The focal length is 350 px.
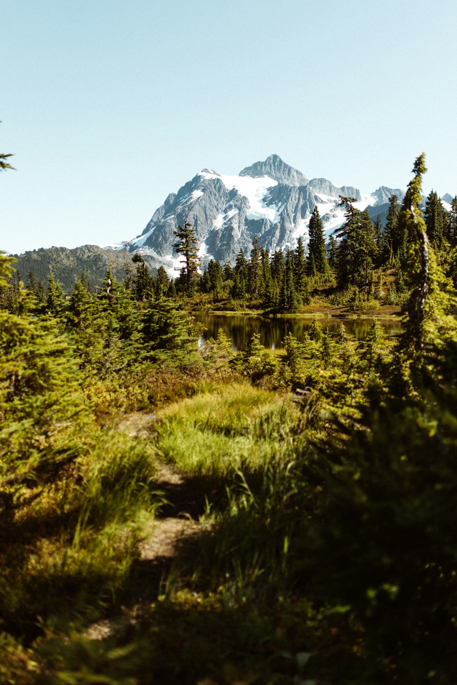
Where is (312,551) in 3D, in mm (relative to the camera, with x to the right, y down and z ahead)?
(430, 1070, 1784)

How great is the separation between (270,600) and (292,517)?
80 cm

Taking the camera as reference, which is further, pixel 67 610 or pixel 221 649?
pixel 67 610

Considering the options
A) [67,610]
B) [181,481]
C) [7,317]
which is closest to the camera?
[67,610]

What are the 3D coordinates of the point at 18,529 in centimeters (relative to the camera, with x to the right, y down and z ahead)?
(-199, 176, 329)

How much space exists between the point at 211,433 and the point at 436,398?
141 inches

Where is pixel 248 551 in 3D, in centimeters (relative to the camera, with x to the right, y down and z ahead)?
(16, 169, 282)

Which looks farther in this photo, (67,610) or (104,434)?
(104,434)

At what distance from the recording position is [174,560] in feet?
9.11

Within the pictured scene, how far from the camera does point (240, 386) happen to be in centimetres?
841

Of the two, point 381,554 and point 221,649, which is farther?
point 221,649

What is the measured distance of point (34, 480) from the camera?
4559mm

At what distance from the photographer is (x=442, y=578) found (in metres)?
1.71

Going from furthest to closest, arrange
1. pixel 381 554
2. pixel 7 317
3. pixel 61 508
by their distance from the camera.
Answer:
pixel 7 317 > pixel 61 508 > pixel 381 554

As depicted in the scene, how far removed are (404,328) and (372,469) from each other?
669 centimetres

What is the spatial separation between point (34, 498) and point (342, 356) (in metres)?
8.88

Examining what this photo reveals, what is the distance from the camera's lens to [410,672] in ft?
4.83

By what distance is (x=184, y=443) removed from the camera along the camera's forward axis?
4801mm

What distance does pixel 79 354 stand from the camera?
10.8 meters

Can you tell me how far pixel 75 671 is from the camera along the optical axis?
129 centimetres

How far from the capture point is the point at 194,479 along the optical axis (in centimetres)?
425

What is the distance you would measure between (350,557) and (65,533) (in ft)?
8.59

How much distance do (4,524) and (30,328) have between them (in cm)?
282
